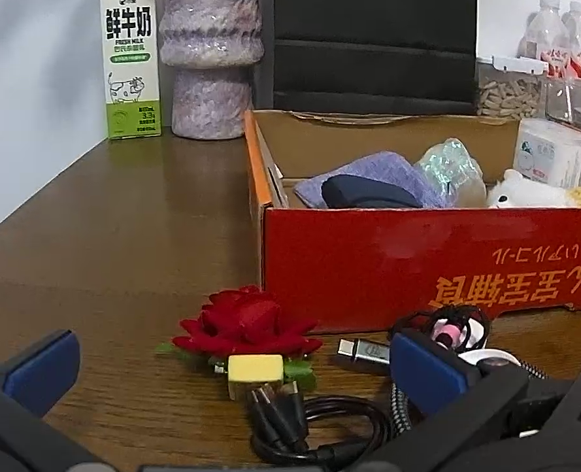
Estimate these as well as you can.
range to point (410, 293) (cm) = 24.3
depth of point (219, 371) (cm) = 22.3
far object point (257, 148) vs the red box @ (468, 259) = point (257, 148)
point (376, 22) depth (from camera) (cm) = 54.9
